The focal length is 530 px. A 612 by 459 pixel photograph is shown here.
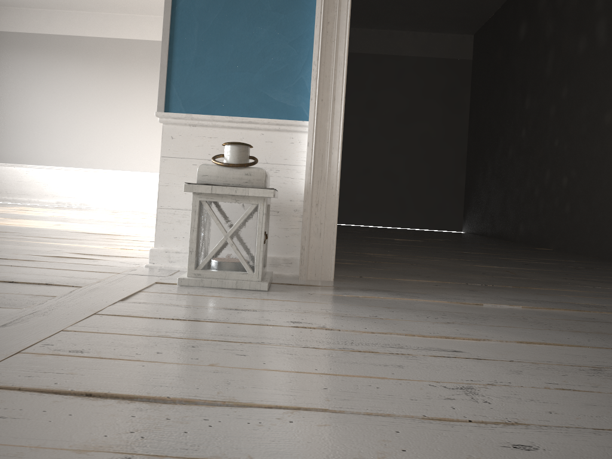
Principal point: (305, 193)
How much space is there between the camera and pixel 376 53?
8.05 meters

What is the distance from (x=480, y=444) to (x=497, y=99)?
21.9 feet

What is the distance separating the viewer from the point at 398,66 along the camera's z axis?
805cm

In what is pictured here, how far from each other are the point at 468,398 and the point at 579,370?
34 cm

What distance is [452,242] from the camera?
4.99 metres

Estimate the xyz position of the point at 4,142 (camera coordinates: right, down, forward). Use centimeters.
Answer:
(-461, -78, 809)

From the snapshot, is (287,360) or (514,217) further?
(514,217)

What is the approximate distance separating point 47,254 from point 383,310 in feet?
4.90

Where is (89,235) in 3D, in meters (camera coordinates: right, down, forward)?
(-1.33, 0.26, 3.25)

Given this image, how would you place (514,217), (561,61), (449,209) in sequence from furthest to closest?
(449,209), (514,217), (561,61)

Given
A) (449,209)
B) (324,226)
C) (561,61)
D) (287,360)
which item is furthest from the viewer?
(449,209)

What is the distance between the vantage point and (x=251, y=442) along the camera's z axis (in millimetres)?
631

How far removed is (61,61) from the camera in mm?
8102

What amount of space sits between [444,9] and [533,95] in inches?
82.6

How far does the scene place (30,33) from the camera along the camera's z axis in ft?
26.6

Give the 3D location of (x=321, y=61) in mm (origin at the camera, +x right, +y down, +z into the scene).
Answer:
(60, -494, 1988)

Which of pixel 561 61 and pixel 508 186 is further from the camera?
pixel 508 186

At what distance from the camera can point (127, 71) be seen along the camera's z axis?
26.5ft

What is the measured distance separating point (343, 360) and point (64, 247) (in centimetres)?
197

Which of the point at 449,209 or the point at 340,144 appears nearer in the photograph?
the point at 340,144

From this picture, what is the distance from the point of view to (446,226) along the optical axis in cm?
800

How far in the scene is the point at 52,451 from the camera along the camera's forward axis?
574 millimetres

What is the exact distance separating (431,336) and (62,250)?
1.85 m
